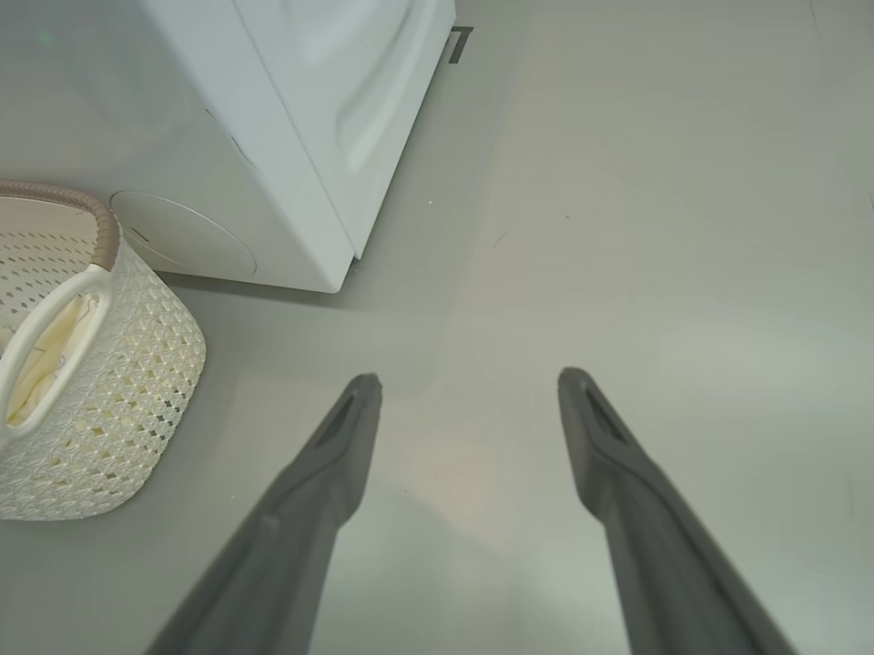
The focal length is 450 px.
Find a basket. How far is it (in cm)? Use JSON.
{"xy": [4, 246], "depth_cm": 33.8}
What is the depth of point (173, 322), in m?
0.349
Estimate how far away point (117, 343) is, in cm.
29.8
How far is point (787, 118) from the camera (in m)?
0.485
